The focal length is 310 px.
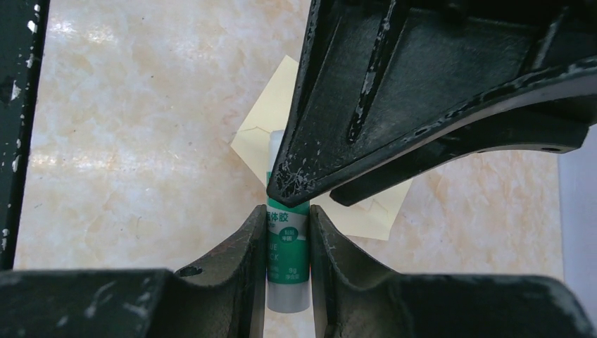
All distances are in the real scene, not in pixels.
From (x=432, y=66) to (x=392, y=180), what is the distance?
2.70 inches

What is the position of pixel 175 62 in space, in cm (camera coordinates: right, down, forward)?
(-12.8, -11.3, 31.4)

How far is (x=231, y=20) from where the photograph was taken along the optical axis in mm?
338

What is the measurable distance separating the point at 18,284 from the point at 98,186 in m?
0.29

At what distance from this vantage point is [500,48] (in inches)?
3.18

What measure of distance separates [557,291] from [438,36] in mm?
76

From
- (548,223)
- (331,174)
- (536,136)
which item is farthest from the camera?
(548,223)

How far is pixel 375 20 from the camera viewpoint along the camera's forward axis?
0.09m

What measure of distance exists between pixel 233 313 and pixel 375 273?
0.03 m

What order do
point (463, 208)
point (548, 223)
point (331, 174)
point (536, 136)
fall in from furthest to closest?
1. point (548, 223)
2. point (463, 208)
3. point (536, 136)
4. point (331, 174)

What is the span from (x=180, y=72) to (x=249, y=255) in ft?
0.92

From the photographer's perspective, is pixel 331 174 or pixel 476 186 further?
pixel 476 186

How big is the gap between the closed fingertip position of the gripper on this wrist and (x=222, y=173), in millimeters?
188

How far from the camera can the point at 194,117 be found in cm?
31.6

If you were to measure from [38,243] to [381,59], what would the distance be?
1.053 feet

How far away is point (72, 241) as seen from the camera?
0.891 feet

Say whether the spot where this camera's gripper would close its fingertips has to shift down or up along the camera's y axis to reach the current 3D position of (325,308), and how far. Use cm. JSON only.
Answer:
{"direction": "down", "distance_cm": 1.8}

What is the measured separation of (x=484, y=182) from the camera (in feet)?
1.44

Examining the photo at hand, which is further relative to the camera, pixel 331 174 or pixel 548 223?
pixel 548 223

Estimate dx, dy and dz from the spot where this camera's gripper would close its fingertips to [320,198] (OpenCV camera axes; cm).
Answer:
(2.9, 1.1, 20.2)

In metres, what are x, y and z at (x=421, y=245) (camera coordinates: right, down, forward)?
(0.159, 0.096, 0.394)

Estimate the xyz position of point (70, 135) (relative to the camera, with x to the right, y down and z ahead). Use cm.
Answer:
(-21.1, -3.3, 27.8)

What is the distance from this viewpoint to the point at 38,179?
0.27 m

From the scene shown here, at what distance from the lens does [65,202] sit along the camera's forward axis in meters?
0.27

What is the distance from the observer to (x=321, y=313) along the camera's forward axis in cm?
9.6

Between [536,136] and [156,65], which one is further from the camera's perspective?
[156,65]

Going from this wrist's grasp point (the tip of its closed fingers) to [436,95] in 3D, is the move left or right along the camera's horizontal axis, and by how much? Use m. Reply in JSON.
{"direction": "right", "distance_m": 0.044}
